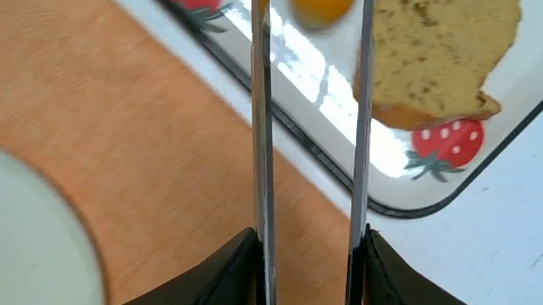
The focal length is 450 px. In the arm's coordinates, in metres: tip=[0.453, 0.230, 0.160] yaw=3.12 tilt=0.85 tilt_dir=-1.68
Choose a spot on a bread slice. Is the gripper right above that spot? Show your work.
Bread slice: at (448, 3)
Where the gripper would land: (298, 207)
Offset right in the picture ≈ 0.087 m
Offset up in the picture ≈ 0.122 m
Picture right, in the arm's axes = (cos(yaw), sin(yaw)) = (cos(3.12), sin(3.12)) = (-1.000, 0.022)
Picture up, in the arm's axes = (-sin(yaw), cos(yaw)) = (-0.022, -1.000)
Move = offset right × picture right + offset up × picture up = 0.087 × (-1.000, 0.022) + 0.122 × (-0.022, -1.000) = (-0.090, -0.120) m
Goal = tip + move = (0.453, 0.230) + (-0.090, -0.120) = (0.363, 0.110) m
Distance to move = √((-0.090)² + (-0.120)²) = 0.150 m
Lined up (within 0.02 m)? 0.150 ≥ 0.02, so no
